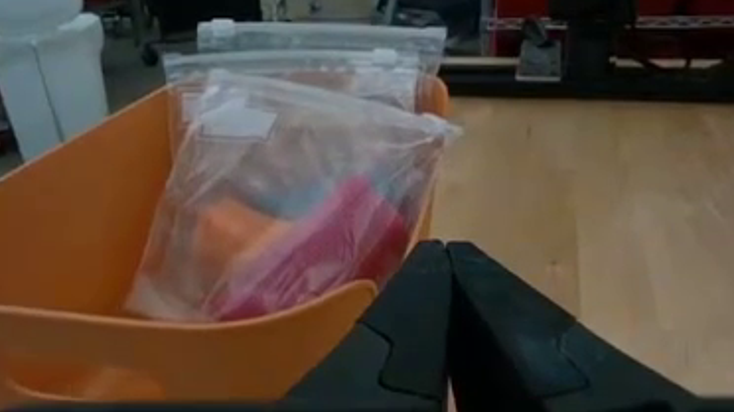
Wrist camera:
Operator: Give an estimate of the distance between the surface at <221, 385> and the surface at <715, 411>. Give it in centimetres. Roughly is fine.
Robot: 19
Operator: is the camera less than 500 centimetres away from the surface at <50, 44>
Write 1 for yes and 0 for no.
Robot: 1
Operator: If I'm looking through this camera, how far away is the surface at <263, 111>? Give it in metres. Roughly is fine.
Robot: 0.39
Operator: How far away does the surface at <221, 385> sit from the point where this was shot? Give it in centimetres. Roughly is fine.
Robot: 20
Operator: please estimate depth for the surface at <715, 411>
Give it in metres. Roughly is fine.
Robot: 0.04
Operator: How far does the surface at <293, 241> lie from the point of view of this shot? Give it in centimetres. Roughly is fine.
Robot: 35
